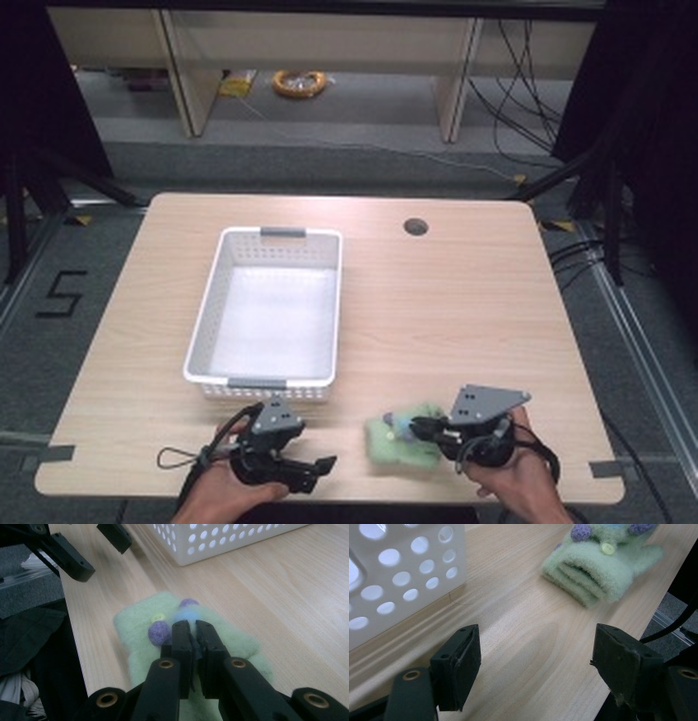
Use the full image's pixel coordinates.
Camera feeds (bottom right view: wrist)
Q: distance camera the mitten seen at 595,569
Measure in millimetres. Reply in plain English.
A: From where the picture was taken, the mitten seen at 595,569 is about 129 millimetres away.
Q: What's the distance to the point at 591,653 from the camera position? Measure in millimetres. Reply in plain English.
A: Seen from the camera, the point at 591,653 lies at a depth of 140 millimetres.
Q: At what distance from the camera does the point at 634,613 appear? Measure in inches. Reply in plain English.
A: Looking through the camera, the point at 634,613 is about 6.7 inches away.
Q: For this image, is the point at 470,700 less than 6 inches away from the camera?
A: Yes
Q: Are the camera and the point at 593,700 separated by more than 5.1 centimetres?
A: Yes
